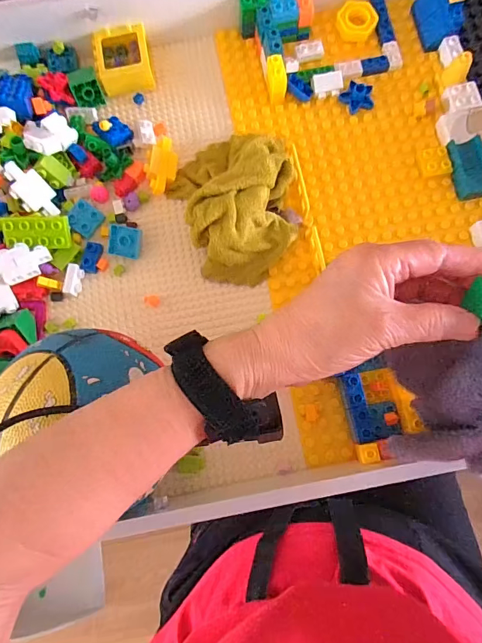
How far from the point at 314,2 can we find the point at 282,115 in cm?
13.3

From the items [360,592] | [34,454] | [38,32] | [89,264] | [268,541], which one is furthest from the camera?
[38,32]

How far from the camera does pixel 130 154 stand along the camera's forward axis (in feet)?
1.527

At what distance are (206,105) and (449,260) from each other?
384 millimetres

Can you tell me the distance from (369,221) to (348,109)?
0.141 metres

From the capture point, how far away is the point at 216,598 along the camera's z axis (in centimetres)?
36.3

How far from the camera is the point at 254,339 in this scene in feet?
0.713

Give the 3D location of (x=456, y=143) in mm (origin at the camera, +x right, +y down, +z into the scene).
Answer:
(235, -193, 451)

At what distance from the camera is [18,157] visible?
0.439m

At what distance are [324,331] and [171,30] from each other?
0.481 m

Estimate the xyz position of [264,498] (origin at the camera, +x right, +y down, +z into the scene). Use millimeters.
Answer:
(19, 146, 342)

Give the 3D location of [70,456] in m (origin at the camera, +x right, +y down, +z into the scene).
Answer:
(-0.088, 0.069, 0.213)

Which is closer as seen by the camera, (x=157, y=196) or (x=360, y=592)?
(x=360, y=592)

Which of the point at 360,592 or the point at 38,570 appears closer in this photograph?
the point at 38,570

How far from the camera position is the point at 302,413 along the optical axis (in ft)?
1.333

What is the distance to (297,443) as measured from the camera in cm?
40.2

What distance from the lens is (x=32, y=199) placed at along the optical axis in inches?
16.73

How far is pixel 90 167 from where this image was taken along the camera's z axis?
1.513ft

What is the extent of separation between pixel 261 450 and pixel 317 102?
0.395 meters

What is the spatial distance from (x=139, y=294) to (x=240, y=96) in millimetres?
266

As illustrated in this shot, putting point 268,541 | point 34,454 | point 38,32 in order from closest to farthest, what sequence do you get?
point 34,454 < point 268,541 < point 38,32

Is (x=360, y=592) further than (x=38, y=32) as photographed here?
No

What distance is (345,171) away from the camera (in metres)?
0.462
